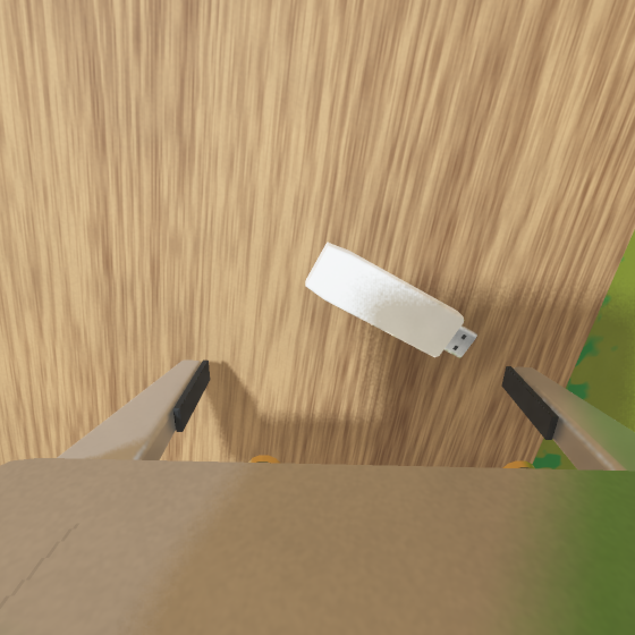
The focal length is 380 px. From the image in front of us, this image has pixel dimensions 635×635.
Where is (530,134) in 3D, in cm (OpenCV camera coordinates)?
(4.9, -4.3, 8.9)

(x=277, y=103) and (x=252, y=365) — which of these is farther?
(x=252, y=365)

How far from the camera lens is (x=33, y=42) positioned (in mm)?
82

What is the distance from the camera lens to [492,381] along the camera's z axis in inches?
4.43

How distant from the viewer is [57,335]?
10.6 cm

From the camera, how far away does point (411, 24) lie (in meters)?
0.081

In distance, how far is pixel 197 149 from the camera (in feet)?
0.294

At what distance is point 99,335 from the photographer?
0.106 meters

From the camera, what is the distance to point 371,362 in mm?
110

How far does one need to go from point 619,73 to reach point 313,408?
0.111 m

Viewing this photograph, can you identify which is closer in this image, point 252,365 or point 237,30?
point 237,30

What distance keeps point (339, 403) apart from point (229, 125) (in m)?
0.079

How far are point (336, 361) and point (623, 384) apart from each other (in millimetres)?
86

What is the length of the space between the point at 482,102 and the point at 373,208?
33mm

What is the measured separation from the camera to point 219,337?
107 mm

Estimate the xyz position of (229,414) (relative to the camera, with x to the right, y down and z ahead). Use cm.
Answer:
(-2.7, 2.9, 11.6)

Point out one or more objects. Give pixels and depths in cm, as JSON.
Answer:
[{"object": "plug", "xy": [388, 303], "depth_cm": 9.6}]
